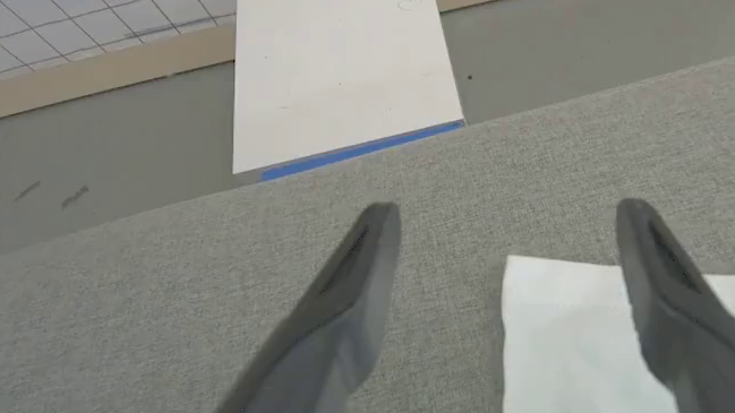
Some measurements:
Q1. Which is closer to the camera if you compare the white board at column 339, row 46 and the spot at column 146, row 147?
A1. It's the white board at column 339, row 46.

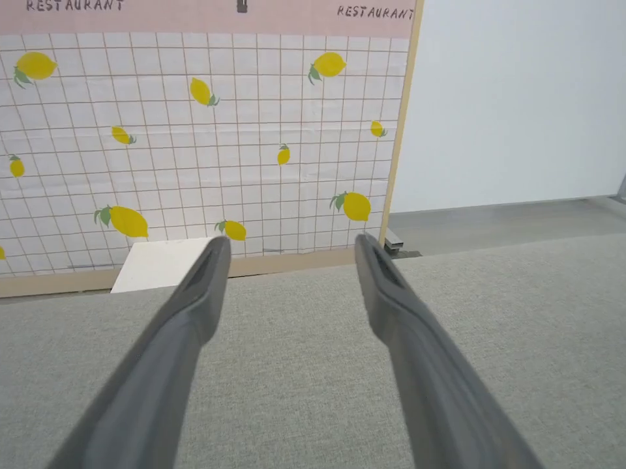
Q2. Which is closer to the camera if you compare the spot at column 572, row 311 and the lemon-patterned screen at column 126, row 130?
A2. It's the spot at column 572, row 311.

